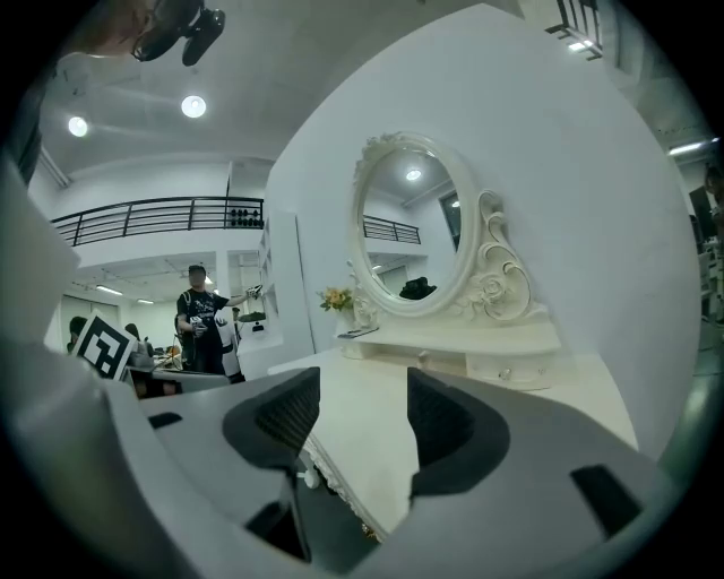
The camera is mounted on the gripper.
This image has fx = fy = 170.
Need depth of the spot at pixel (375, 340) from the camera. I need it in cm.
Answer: 51.5 centimeters.
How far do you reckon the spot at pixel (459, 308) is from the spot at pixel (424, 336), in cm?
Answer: 12.3 centimeters.
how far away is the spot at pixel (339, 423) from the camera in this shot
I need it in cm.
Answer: 27.4 centimeters.
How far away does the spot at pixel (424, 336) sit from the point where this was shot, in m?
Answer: 0.452 meters.
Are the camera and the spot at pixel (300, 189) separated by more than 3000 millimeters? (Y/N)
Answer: N.
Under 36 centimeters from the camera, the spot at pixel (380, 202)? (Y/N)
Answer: N.
